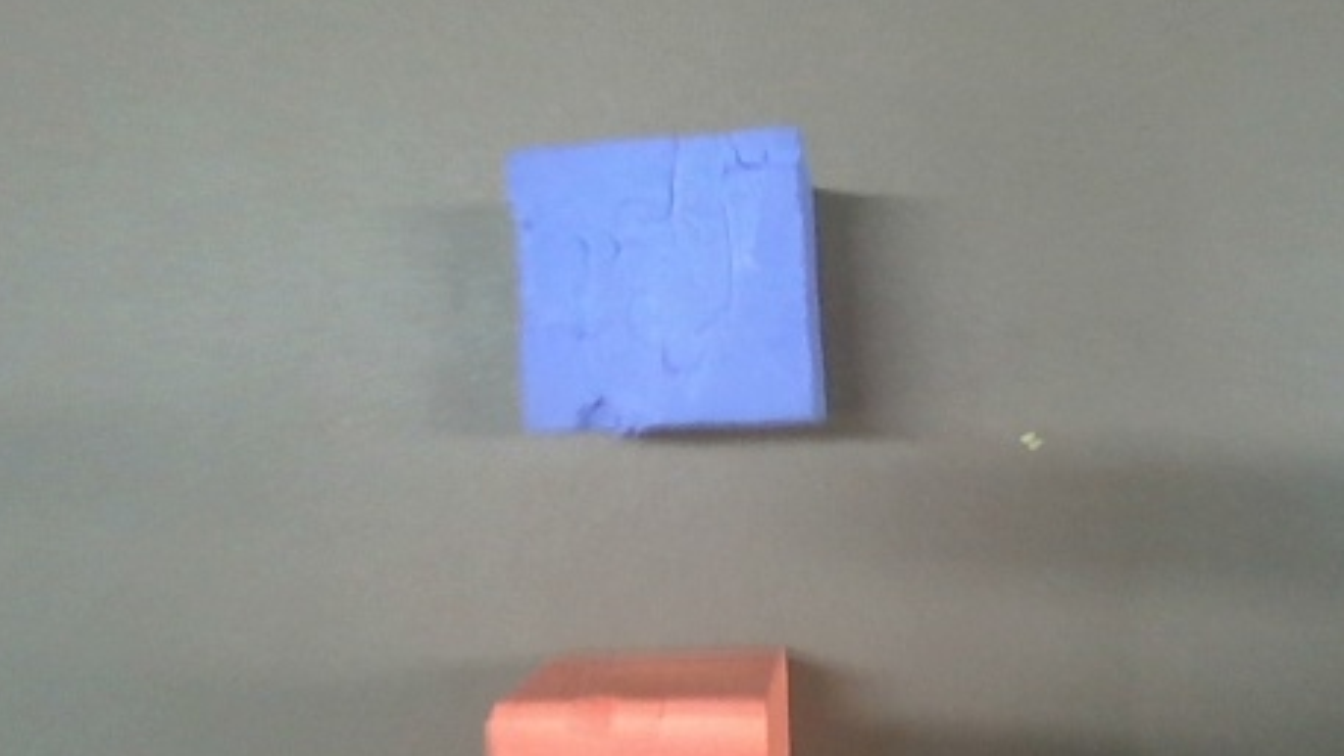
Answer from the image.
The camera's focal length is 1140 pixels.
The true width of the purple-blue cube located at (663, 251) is 0.061 m.
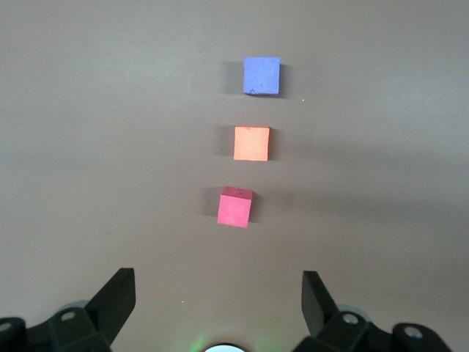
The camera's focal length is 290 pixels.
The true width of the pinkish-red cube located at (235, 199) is 0.062 m.
